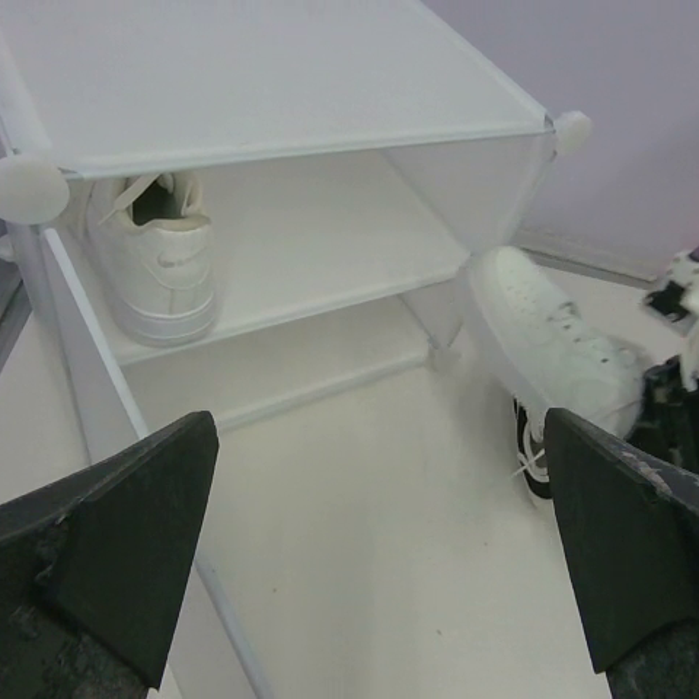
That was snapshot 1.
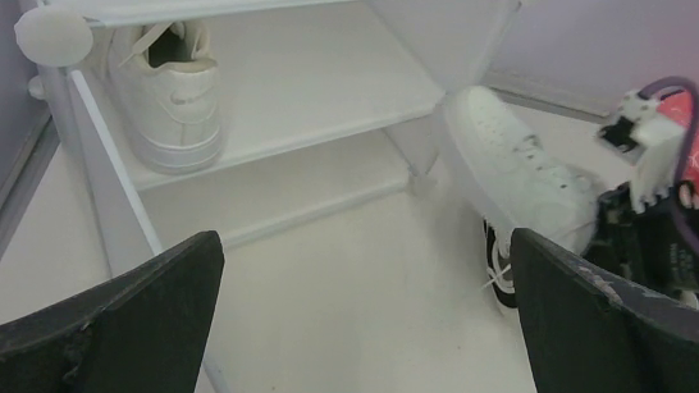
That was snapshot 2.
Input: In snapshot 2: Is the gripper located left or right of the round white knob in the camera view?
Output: Right
